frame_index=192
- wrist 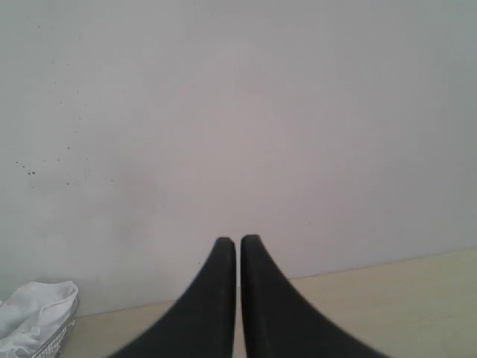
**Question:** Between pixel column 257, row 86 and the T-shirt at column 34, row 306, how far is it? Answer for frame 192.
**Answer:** 603mm

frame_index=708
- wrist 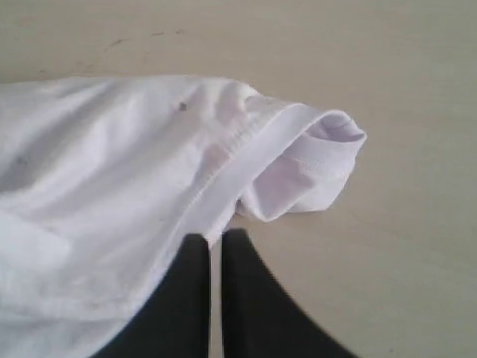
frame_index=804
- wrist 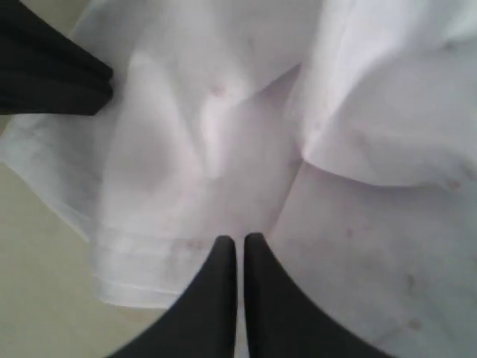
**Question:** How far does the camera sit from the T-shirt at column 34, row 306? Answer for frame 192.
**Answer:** 723mm

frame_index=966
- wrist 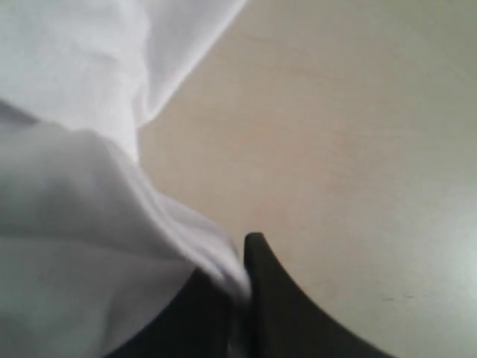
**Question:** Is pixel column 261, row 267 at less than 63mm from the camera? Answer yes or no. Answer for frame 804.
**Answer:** no

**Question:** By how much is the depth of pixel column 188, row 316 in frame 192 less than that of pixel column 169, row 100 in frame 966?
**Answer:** 81mm

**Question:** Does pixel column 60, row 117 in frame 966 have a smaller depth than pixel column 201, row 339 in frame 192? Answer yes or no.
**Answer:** no

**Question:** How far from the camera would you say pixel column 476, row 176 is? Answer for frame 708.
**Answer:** 305mm

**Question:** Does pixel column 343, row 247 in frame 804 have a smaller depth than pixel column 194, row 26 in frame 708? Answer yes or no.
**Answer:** yes

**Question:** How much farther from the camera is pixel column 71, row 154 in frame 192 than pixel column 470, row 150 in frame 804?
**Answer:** 548mm

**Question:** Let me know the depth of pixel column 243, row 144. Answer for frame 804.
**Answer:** 157mm

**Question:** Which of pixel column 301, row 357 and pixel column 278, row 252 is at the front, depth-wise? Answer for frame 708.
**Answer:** pixel column 301, row 357

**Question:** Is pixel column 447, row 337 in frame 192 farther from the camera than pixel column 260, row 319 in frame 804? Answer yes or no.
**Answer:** yes

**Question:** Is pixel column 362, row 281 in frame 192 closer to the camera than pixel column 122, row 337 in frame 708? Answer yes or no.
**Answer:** no

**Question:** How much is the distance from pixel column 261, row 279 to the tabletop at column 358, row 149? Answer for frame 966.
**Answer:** 125mm

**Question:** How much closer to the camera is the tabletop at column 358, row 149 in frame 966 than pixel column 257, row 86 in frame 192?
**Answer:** 402mm

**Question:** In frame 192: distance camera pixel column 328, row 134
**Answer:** 602mm

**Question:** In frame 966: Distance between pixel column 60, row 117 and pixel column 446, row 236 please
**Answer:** 220mm

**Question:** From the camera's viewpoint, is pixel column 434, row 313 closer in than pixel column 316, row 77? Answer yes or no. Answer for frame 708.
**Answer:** yes

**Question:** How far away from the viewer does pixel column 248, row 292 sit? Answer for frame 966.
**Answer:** 93mm

